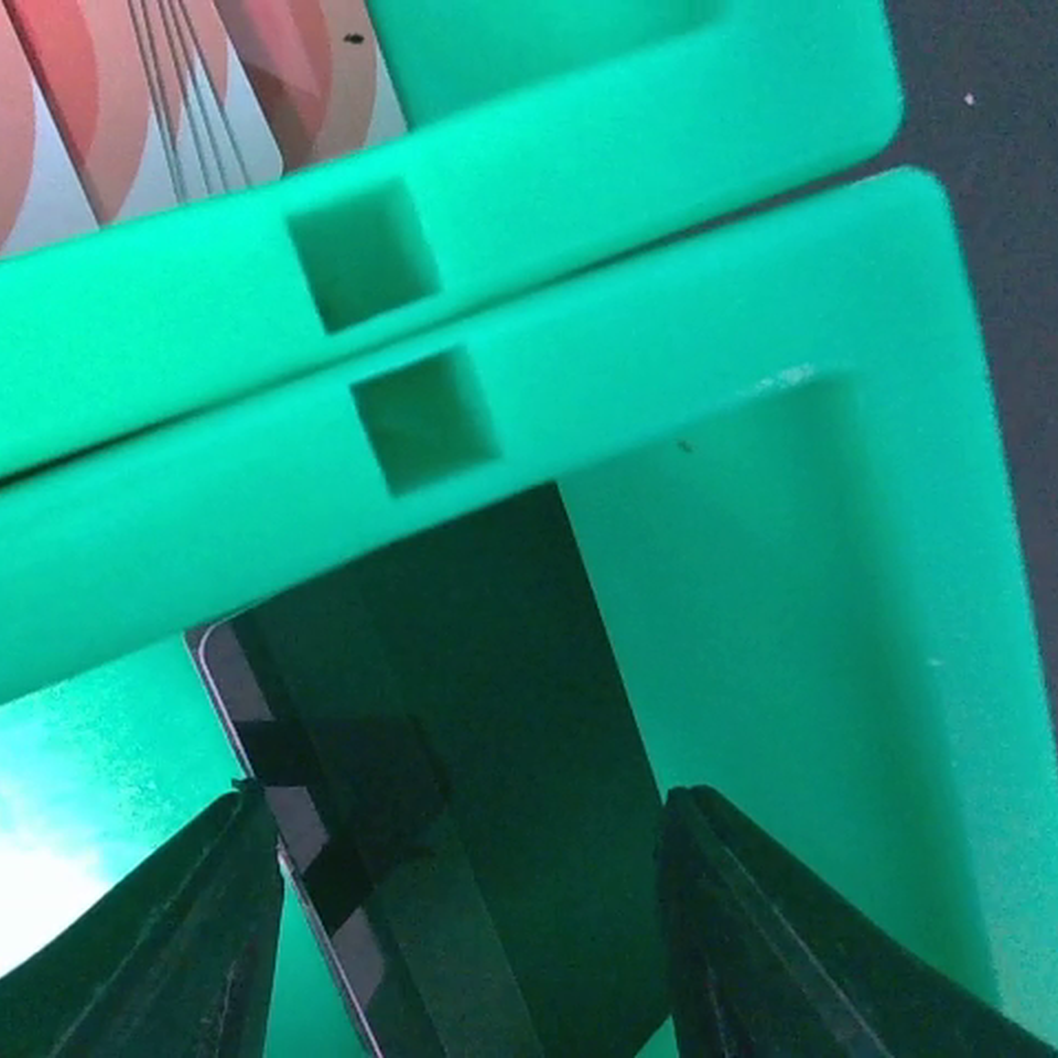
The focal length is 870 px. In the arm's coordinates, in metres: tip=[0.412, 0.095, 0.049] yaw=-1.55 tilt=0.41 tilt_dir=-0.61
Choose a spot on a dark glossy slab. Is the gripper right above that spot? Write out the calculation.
Dark glossy slab: pixel (393, 884)
Going straight down, the gripper lands at: (430, 755)
Offset right in the image ≈ -0.005 m
Offset up in the image ≈ -0.017 m
Image right, in the arm's axes = (cos(yaw), sin(yaw)) = (cos(-1.55), sin(-1.55)) = (0.021, -1.000)
Image up, in the arm's axes = (-sin(yaw), cos(yaw)) = (1.000, 0.021)
Move = offset right × image right + offset up × image up = -0.005 × (0.021, -1.000) + (-0.017) × (1.000, 0.021) = (-0.017, 0.005) m
New position = tip + move = (0.412, 0.095) + (-0.017, 0.005) = (0.395, 0.100) m
Length of the move = √((-0.017)² + 0.005²) = 0.018 m
Lined up (within 0.02 m)? 0.018 < 0.02, so yes
